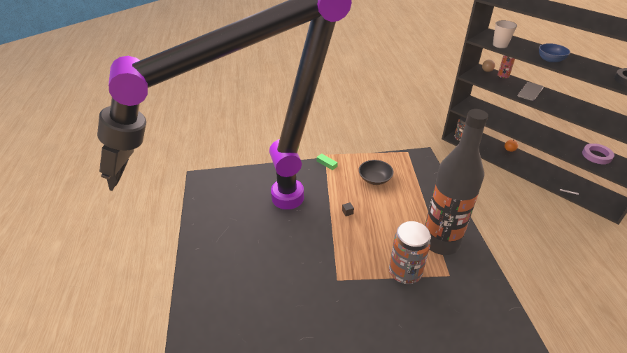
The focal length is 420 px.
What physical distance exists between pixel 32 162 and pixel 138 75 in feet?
6.152

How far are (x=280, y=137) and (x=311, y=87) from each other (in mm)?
128

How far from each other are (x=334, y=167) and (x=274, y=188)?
173 mm

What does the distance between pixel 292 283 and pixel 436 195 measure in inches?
12.10

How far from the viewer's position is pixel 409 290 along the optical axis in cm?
77.3

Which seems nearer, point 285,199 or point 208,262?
point 208,262

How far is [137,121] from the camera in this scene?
2.310 ft

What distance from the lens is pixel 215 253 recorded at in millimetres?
841

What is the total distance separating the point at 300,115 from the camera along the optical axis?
2.607ft

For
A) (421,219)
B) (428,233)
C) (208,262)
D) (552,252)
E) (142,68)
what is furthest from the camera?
(552,252)

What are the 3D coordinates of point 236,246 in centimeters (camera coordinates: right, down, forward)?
(-15.4, 14.0, 85.4)

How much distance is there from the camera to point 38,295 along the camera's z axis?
5.064ft

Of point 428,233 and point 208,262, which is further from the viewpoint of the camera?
point 208,262

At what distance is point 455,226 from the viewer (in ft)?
2.548

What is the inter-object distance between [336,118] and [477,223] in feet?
3.199

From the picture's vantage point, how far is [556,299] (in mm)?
1511

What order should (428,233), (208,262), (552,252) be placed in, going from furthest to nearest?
(552,252)
(208,262)
(428,233)

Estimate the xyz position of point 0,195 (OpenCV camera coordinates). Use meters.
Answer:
(-1.433, 0.085, 1.943)

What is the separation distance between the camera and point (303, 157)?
2129 millimetres

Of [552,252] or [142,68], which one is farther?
[552,252]

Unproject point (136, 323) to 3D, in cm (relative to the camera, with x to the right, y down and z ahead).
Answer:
(-60.6, 50.3, 145.7)

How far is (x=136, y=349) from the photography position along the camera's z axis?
138.5 centimetres

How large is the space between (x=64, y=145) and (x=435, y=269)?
6.938ft
